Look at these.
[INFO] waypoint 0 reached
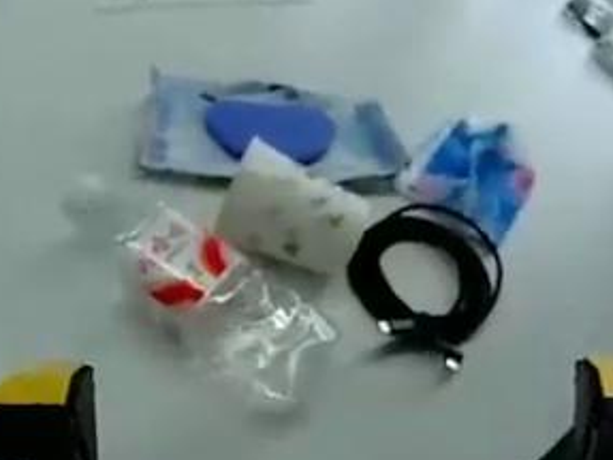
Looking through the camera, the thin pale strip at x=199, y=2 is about 49.8 cm away.
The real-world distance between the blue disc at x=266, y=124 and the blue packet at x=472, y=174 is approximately 17.6 cm.
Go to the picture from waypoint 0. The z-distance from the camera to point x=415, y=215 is 35.6 cm.
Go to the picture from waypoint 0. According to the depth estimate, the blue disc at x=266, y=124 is 36.7 cm from the camera.
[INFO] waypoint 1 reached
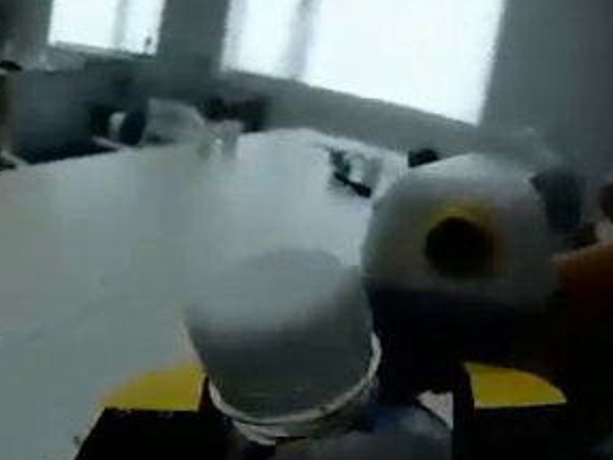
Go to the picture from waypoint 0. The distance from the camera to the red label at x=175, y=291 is 21.5 cm.
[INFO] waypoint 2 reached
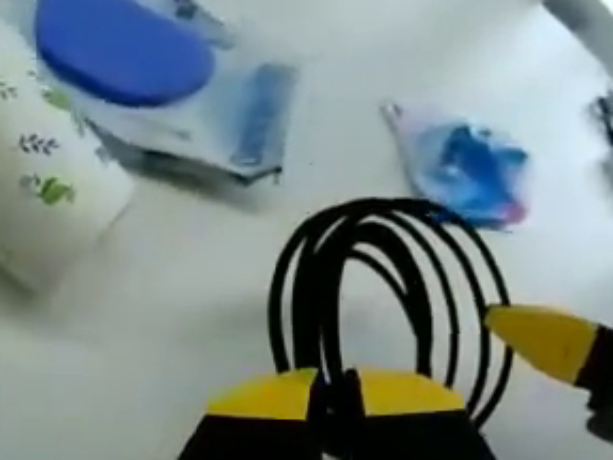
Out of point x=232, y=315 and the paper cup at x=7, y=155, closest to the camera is the paper cup at x=7, y=155.
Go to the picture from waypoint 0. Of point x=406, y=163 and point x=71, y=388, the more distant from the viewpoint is point x=406, y=163.
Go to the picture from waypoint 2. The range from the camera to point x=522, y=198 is 41.6 cm.
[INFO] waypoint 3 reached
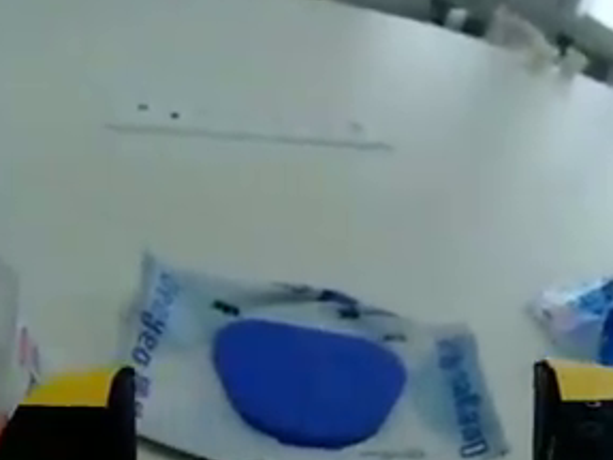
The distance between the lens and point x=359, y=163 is 44.2 cm.
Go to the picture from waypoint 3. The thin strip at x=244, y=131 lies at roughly 42.7 cm from the camera.
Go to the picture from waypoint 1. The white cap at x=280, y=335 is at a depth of 8.8 cm.
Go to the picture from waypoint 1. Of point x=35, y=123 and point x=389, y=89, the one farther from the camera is point x=389, y=89.
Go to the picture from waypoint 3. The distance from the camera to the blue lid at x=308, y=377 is 24.1 cm.
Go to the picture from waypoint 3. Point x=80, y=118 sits 37.0 cm from the camera.
